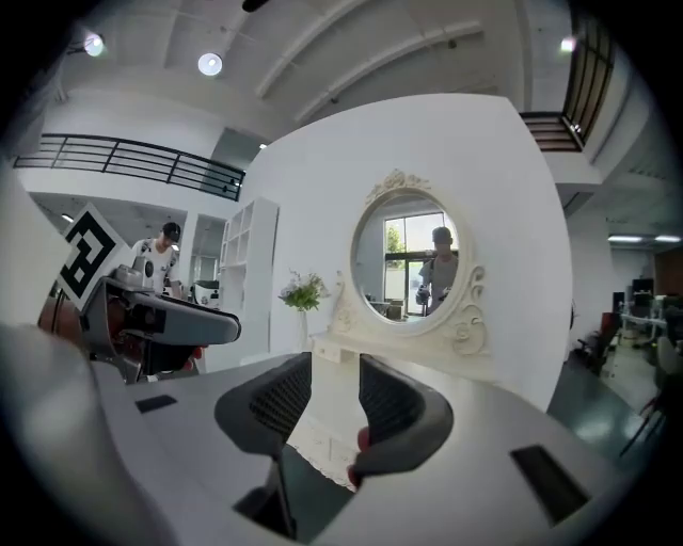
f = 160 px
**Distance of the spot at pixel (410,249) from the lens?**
About 62.6 cm.

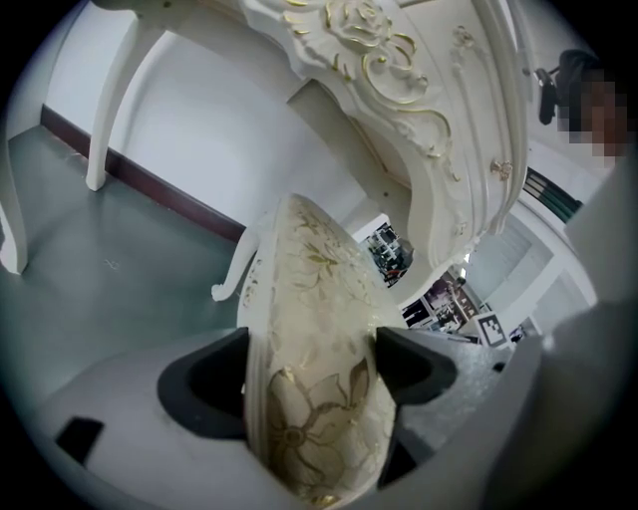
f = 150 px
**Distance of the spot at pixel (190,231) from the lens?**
About 48.5 cm.

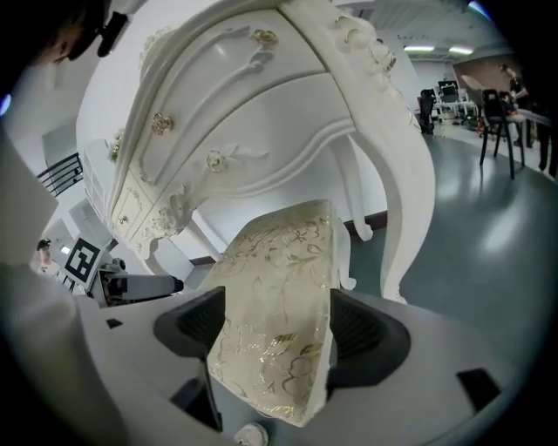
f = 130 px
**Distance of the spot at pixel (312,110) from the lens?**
About 9.7 cm.

